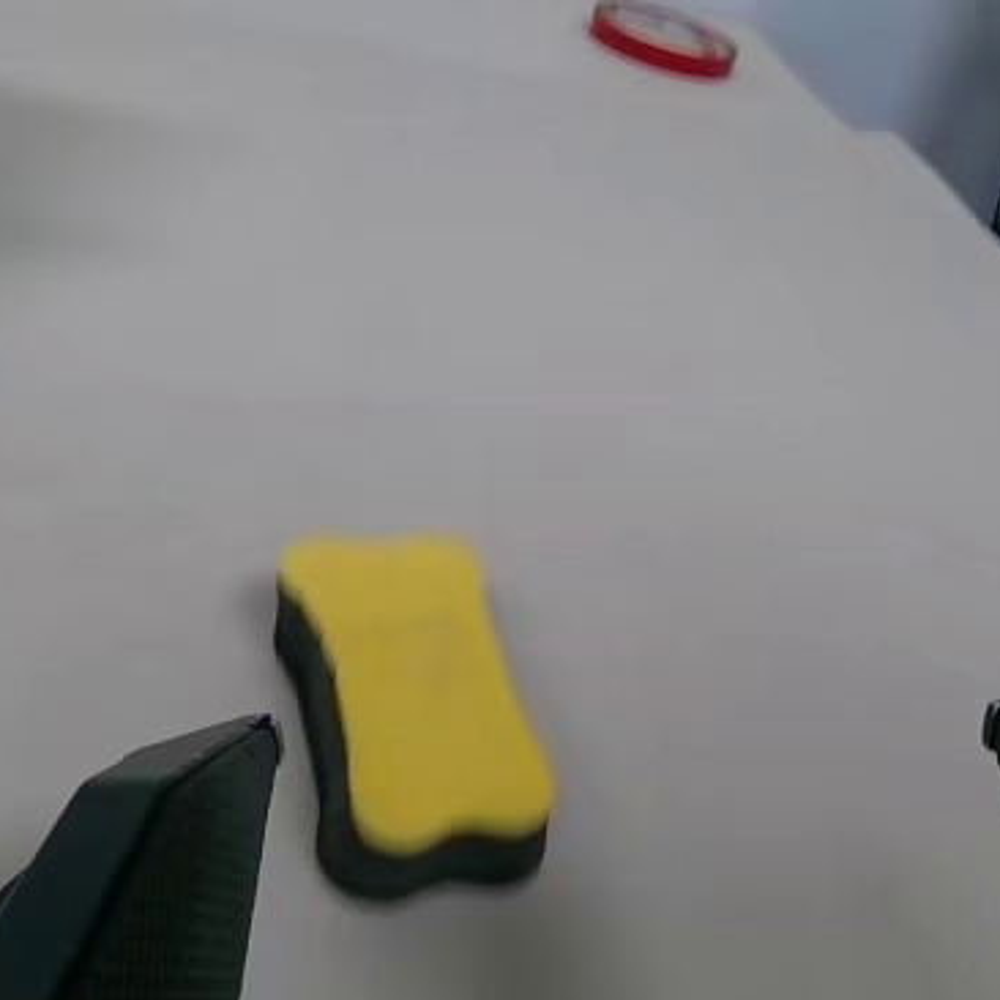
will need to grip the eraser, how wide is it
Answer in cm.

3.5 centimeters

